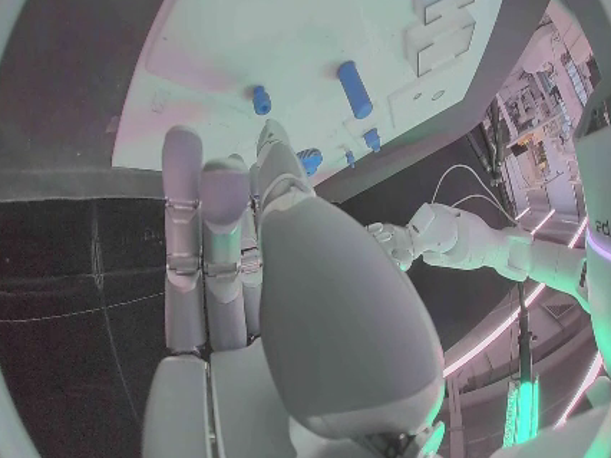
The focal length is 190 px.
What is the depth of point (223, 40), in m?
0.095
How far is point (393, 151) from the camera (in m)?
0.467
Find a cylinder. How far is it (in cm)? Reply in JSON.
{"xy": [349, 76], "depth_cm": 14.2}
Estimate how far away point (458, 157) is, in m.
0.637
